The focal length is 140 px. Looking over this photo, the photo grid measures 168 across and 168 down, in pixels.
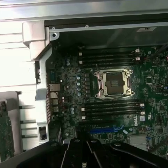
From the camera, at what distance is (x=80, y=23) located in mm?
209

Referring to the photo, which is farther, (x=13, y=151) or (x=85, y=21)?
(x=13, y=151)

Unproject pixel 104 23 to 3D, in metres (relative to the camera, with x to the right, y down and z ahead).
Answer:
(0.031, -0.093, 0.216)

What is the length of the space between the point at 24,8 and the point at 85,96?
28.9 cm

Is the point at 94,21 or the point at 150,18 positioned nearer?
the point at 94,21

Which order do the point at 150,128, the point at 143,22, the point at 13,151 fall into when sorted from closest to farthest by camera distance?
the point at 143,22 → the point at 13,151 → the point at 150,128

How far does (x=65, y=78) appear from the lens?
35.5cm

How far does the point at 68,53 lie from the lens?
14.04 inches

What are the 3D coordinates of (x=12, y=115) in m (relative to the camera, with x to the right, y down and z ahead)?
(-0.192, 0.084, 0.352)

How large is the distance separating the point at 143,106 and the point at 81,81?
0.17 metres

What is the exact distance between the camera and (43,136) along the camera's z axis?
200 millimetres

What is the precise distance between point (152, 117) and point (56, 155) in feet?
1.13

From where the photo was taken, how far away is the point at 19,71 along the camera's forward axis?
14.17 inches

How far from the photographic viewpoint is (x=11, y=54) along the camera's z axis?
0.36 metres

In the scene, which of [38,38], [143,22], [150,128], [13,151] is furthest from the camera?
[150,128]

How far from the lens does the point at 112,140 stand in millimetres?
362

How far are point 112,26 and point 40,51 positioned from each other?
0.12m

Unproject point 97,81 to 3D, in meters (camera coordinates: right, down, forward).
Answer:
(0.035, -0.007, 0.359)

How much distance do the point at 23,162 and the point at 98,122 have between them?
11.66 inches

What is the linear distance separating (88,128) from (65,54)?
20.0 centimetres

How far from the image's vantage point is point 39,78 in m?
0.22

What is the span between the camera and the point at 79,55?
1.123ft
